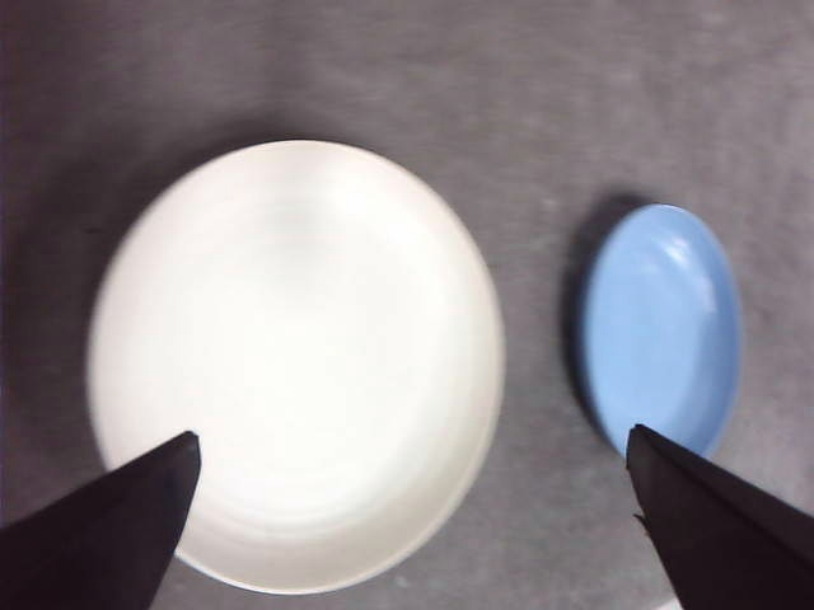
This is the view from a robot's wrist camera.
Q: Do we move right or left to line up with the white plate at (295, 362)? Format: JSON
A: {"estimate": "left"}
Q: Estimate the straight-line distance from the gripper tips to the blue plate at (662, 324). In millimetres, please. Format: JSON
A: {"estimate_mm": 374}
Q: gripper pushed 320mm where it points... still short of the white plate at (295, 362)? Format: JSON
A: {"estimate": false}
